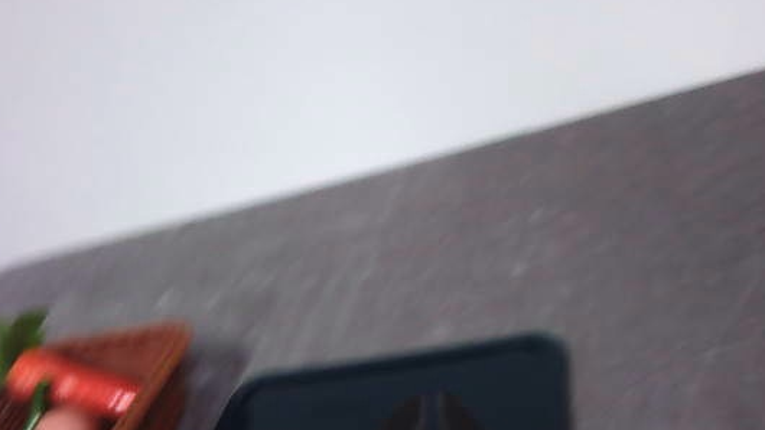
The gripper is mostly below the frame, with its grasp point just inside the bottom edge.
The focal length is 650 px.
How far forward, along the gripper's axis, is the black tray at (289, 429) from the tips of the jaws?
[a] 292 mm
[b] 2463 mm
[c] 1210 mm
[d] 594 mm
a
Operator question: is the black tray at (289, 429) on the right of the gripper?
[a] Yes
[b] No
b
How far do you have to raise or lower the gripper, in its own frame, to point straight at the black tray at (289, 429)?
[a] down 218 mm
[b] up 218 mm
a
